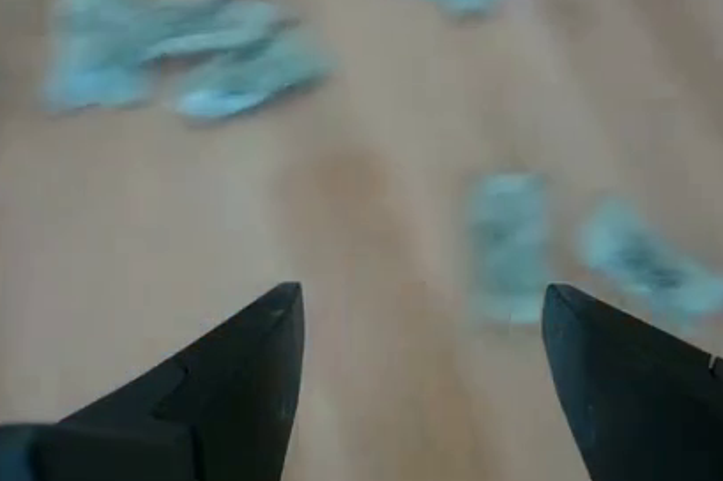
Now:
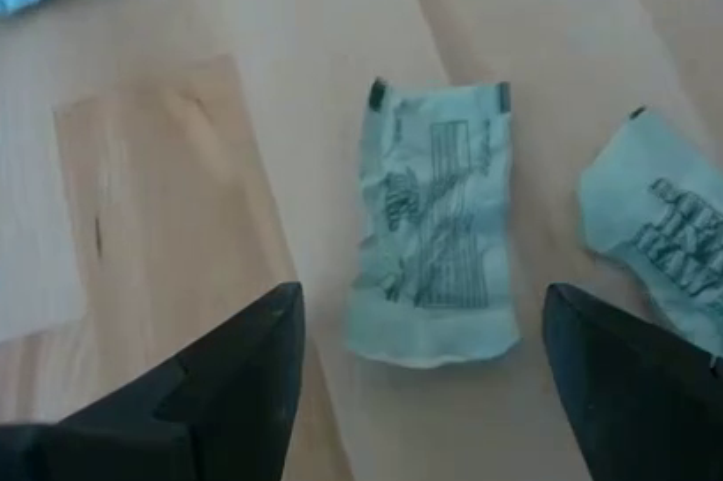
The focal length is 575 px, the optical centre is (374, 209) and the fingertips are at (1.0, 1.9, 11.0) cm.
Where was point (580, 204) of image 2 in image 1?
[581, 241]
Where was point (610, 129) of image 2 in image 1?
[592, 202]
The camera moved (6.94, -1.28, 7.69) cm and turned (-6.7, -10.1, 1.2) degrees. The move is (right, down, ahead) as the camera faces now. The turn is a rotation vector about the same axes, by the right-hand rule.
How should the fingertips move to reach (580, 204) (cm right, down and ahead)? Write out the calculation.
Match in image 1: (581, 241)
Lens distortion: small
Corrected for the turn = (581, 241) rotated by (6.7, 10.1, -1.2) degrees = (705, 168)
Shift in x = 705 - 580 = 125 px
Pixels from centre = 705 - 374 = 331 px
Depth = (focal length * move right - pixels from centre * move ahead) / shift = (575 * 6.94 - 331 * 7.69) / 125 = (3990.5 - 2545.39) / 125 = 1445.11 / 125 = 11.6 cm
Right of the camera = (x - centre x) * depth / focal length = (580 - 374) * 11.6 / 575 = 4.2 cm
Down from the camera = (y - centre y) * depth / focal length = (204 - 209) * 11.6 / 575 = -0.1 cm
From the fingertips = (right, down, depth) - fingertips = (4.2, -0.1, 11.6) - (1.0, 1.9, 11.0) = (3.2, -2.0, 0.6) cm
Between the fingers? maybe
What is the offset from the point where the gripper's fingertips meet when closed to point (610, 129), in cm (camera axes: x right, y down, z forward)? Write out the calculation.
Match in image 1: (592, 202)
Lens distortion: small
Corrected for the turn = (592, 202) rotated by (6.7, 10.1, -1.2) degrees = (720, 124)
Shift in x = 720 - 610 = 110 px
Pixels from centre = 720 - 374 = 346 px
Depth = (focal length * move right - pixels from centre * move ahead) / shift = (575 * 6.94 - 346 * 7.69) / 110 = (3990.5 - 2660.74) / 110 = 1329.76 / 110 = 12.1 cm
Right of the camera = (x - centre x) * depth / focal length = (610 - 374) * 12.1 / 575 = 5.0 cm
Down from the camera = (y - centre y) * depth / focal length = (129 - 209) * 12.1 / 575 = -1.7 cm
From the fingertips = (right, down, depth) - fingertips = (5.0, -1.7, 12.1) - (1.0, 1.9, 11.0) = (4.0, -3.6, 1.1) cm
Between the fingers? no
